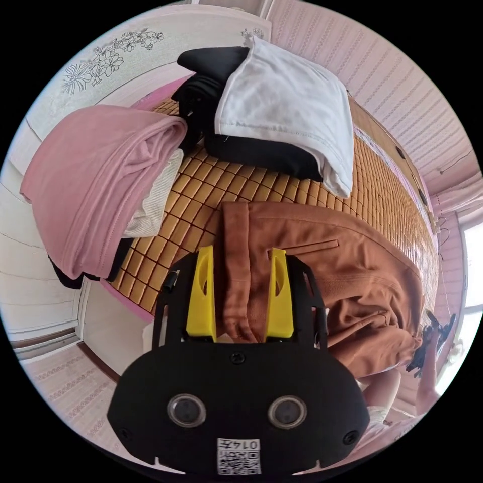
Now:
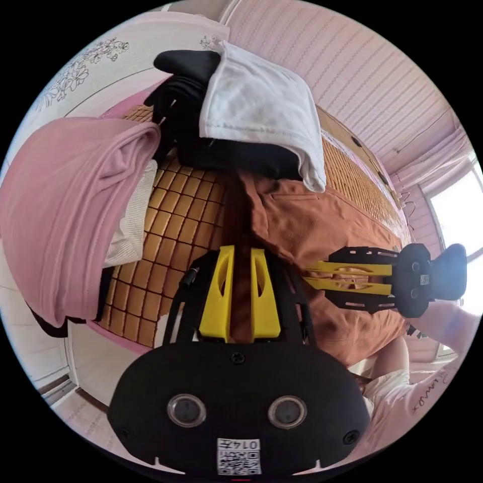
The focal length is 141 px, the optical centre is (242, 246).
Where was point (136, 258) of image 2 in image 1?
[152, 234]
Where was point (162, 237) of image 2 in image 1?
[179, 219]
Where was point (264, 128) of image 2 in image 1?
[277, 126]
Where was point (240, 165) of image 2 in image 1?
[260, 160]
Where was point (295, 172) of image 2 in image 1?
[316, 173]
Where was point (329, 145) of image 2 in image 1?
[370, 151]
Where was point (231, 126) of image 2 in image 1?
[244, 123]
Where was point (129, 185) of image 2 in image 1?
[153, 171]
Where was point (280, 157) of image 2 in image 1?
[298, 156]
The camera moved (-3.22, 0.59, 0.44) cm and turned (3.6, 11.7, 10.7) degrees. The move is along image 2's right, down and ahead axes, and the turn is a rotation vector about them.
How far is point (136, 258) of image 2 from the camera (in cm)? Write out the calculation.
In image 1: (152, 234)
Lens distortion: too large to triangulate
Estimated depth ≈ 14.9 cm
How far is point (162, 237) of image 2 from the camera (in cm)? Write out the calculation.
In image 1: (179, 219)
Lens distortion: too large to triangulate
Estimated depth ≈ 18.4 cm
